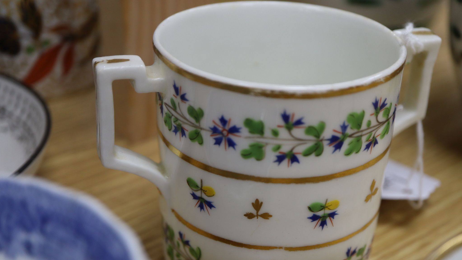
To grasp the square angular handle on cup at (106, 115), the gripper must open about 2.3 cm.
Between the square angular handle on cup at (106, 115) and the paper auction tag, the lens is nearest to the square angular handle on cup.
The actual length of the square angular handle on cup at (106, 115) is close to 4.8 cm.
